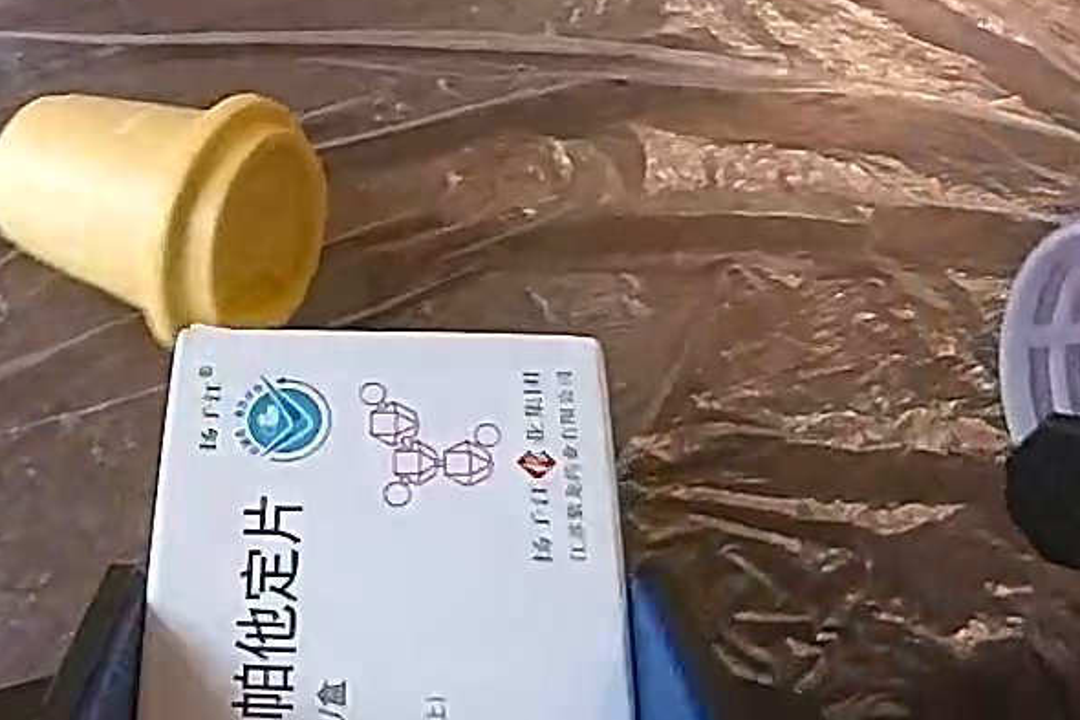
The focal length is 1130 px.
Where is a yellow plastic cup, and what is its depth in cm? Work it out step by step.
Position in the image: (193, 217)
Edges: (155, 104), (157, 340)
Size in pixels = sqrt((157 - 155)^2 + (340 - 104)^2) = 236 px
Actual size ≈ 3.0 cm
Distance from the camera = focal length * actual size / size in pixels = 1130 * 3.0 / 236 = 14.4 cm
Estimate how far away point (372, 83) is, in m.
0.185
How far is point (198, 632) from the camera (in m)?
0.112
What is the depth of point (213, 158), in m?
0.137
